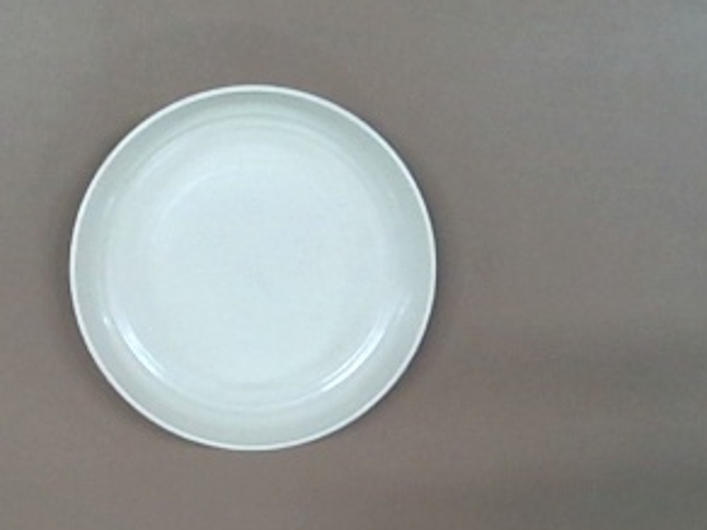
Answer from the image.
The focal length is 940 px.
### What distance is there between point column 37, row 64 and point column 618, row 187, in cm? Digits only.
32.7

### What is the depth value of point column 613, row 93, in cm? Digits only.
54.6

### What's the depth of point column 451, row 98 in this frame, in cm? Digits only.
53.6

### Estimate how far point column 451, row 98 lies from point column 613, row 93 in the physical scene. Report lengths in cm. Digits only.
8.9

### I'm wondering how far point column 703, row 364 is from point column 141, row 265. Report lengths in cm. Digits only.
33.1

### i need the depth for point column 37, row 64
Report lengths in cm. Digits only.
50.7

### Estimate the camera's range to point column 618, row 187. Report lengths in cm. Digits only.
55.3

